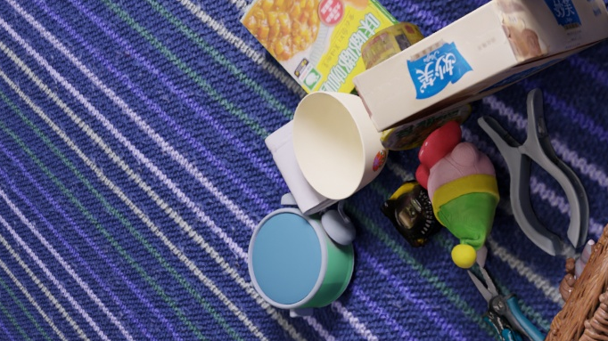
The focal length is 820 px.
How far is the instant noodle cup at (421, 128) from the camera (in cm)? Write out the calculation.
Edges: (376, 32), (430, 133)
Actual size ≈ 11.9 cm
Size in pixels = √((430 - 376)² + (133 - 32)²) = 115 px
Distance from the camera = focal length · actual size / size in pixels = 820 · 11.9 / 115 = 84.9 cm
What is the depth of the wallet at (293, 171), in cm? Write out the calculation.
Edges: (271, 133), (315, 213)
Actual size ≈ 10.8 cm
Size in pixels = √((315 - 271)² + (213 - 133)²) = 91 px
Distance from the camera = focal length · actual size / size in pixels = 820 · 10.8 / 91 = 97.3 cm
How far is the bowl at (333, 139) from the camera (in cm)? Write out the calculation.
Edges: (339, 92), (339, 200)
Actual size ≈ 11.9 cm
Size in pixels = 200 - 92 = 108 px
Distance from the camera = focal length · actual size / size in pixels = 820 · 11.9 / 108 = 90.4 cm
